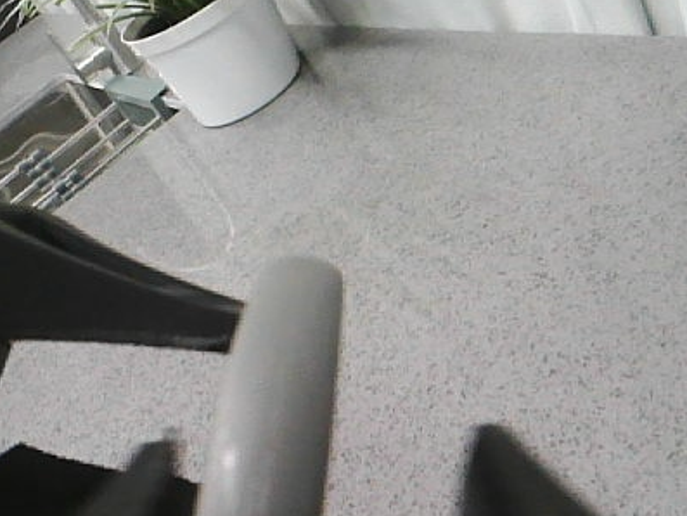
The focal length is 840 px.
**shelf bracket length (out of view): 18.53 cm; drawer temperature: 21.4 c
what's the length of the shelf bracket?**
18.53 cm

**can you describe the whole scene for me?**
a grey rounded bar is in the foreground next to dark gripper parts, over a speckled grey counter. a plant in a white pot sits near the top left, beside a recessed area with a wire rack. there's something pale and white along the back edge of the counter.

**Say the depth of the white pot at pixel (215,42). (Unit: centimetres) No need to be exact.**
93

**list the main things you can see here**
potted plant, grey rounded bar, dark gripper parts, wire rack, speckled countertop

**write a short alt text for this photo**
a grey rounded bar by a dark gripper above a speckled counter with a potted plant in the back.

